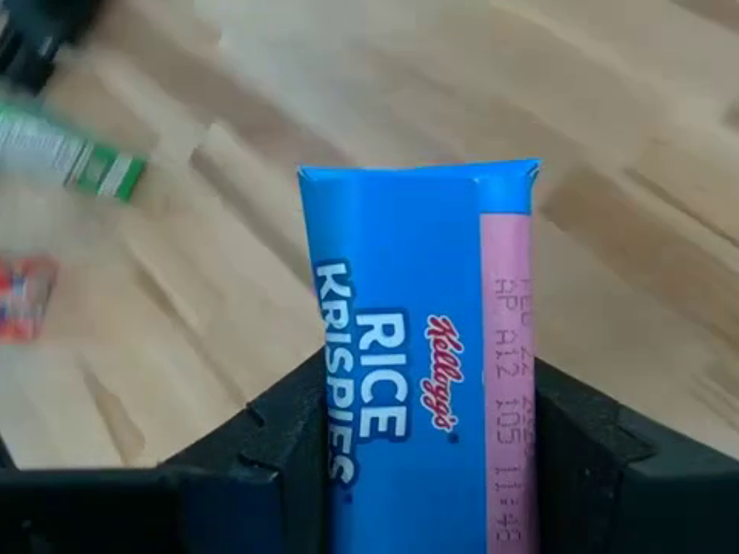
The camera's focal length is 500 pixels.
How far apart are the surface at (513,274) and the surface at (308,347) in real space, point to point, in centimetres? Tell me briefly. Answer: As the crow flies, the surface at (513,274) to the surface at (308,347) is 28.0 cm.
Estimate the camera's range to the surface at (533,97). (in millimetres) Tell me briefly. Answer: The z-distance from the camera to the surface at (533,97) is 298 mm.
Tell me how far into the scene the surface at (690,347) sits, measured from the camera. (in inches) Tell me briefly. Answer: The estimated depth of the surface at (690,347) from the camera is 9.8 in.
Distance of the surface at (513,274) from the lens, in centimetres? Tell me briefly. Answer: In this image, the depth of the surface at (513,274) is roughly 7.4 cm.
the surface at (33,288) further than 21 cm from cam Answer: Yes.
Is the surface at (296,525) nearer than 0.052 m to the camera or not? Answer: No.
